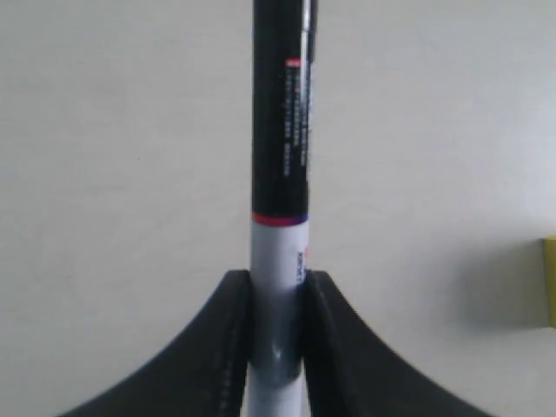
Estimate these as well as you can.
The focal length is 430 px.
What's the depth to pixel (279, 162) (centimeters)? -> Depth: 9.5 centimeters.
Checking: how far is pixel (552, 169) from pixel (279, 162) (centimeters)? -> 26.3 centimeters or so.
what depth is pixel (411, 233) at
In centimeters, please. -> The depth is 26.3 centimeters.
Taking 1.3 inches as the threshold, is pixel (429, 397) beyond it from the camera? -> yes
